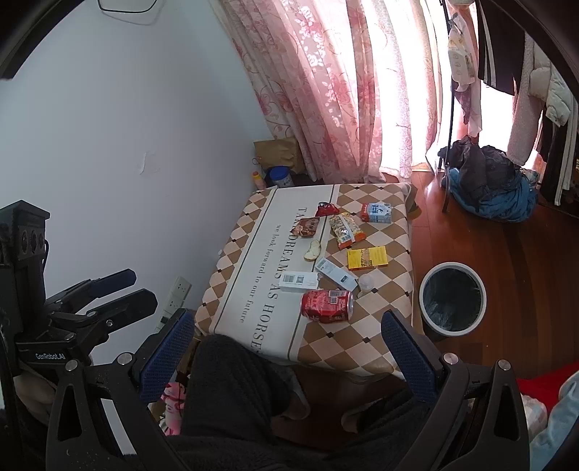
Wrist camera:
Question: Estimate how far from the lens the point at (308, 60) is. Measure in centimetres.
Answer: 78.2 cm.

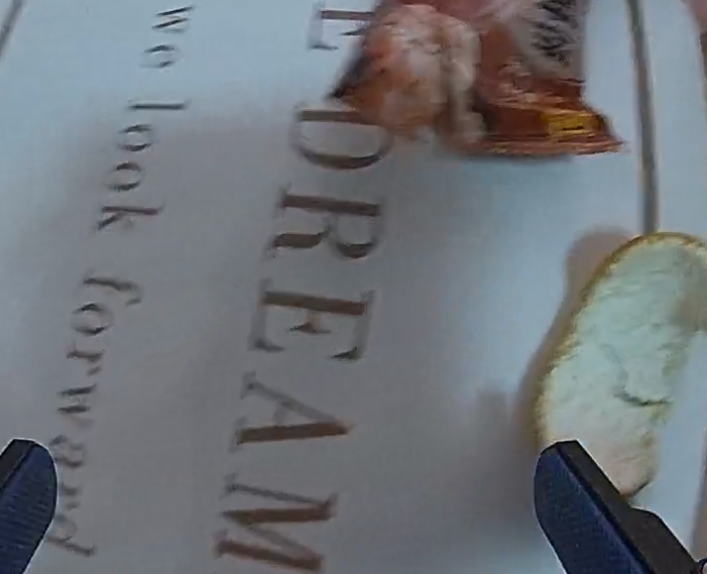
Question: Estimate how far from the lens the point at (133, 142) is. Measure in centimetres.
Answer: 17.3 cm.

